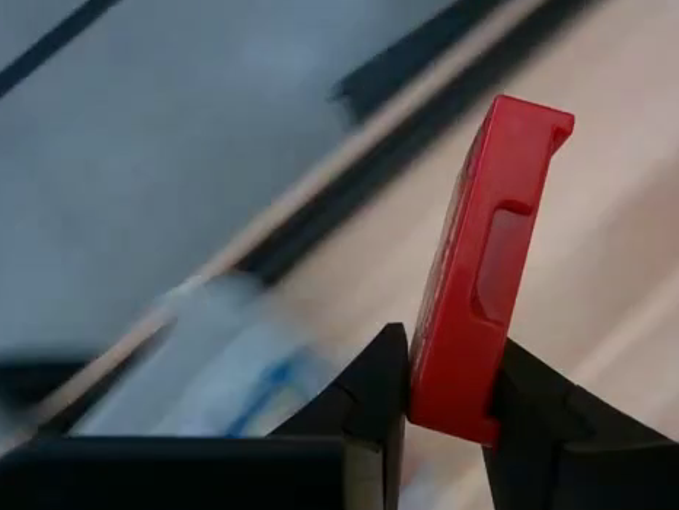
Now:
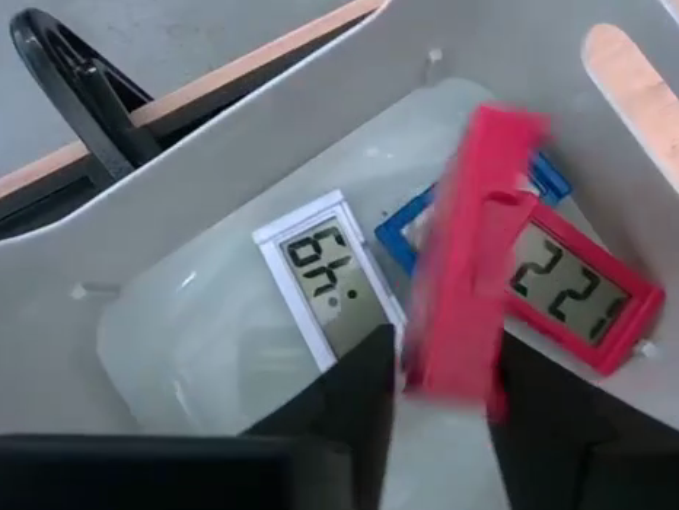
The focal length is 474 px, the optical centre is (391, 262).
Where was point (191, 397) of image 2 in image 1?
out of view
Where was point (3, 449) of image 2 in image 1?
on the gripper
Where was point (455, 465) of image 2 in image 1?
out of view
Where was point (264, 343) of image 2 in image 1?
out of view
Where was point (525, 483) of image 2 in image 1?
on the gripper
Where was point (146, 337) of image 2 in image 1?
out of view
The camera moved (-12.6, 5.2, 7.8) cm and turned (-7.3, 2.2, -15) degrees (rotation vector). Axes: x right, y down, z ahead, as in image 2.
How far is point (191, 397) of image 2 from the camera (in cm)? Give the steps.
Match in image 1: out of view, so can't triangulate
Depth ≈ 16.8 cm
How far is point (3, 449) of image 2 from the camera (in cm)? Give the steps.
Match in image 1: it moves with the camera, so can't triangulate
Depth ≈ 3.5 cm
